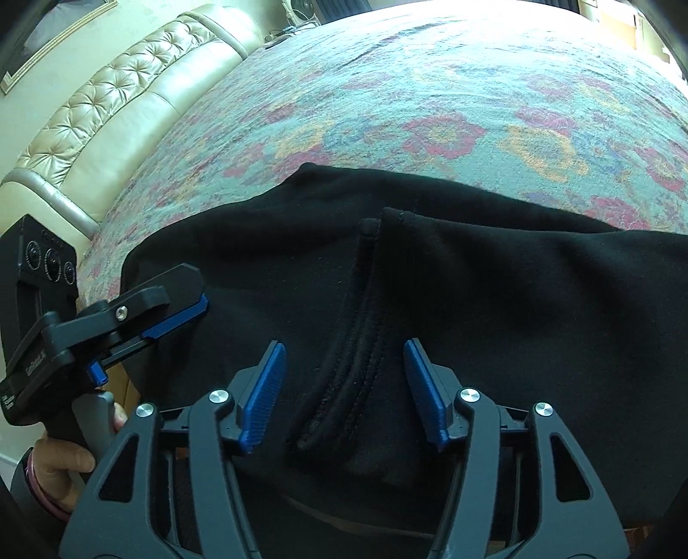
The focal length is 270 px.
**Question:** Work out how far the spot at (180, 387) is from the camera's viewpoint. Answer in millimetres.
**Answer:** about 160 millimetres

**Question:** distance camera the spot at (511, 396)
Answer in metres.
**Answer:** about 0.090 metres

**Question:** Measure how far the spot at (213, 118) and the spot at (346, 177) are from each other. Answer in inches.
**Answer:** about 25.2 inches

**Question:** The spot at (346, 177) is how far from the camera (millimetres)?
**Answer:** about 185 millimetres

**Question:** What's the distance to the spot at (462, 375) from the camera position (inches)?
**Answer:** about 4.2 inches

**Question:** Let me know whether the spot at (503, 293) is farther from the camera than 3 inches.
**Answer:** yes

